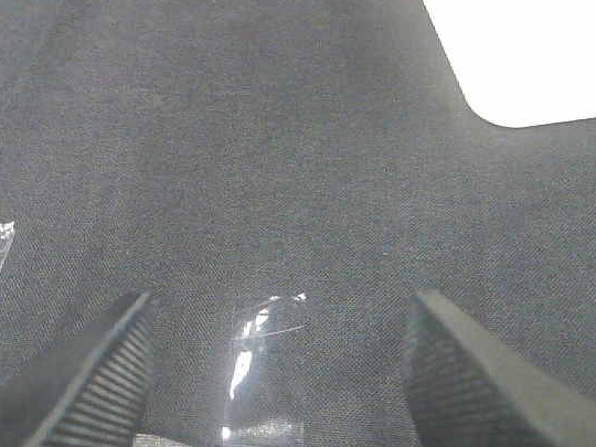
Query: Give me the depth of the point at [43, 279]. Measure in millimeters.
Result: 375
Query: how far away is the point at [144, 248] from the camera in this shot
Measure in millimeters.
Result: 385
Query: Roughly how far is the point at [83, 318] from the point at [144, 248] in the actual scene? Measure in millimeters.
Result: 59
